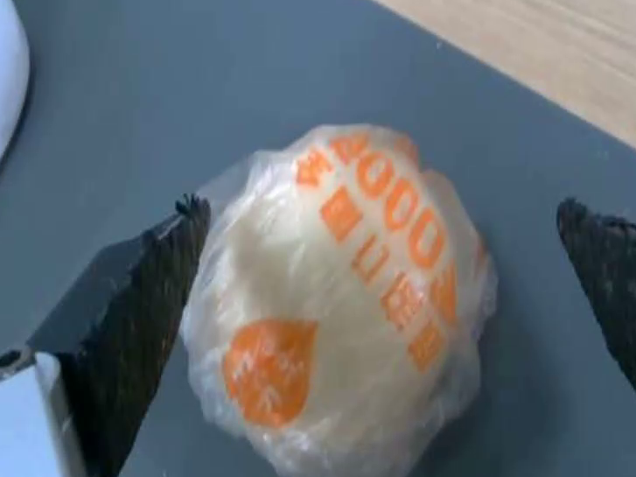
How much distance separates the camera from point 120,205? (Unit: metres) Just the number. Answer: 0.180
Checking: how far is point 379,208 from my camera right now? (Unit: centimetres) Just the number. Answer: 10.5
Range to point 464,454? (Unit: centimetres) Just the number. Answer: 12.5
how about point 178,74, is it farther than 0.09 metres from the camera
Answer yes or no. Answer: yes
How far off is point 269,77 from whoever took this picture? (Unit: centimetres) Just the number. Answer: 19.9
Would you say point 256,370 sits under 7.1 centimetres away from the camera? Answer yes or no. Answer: no
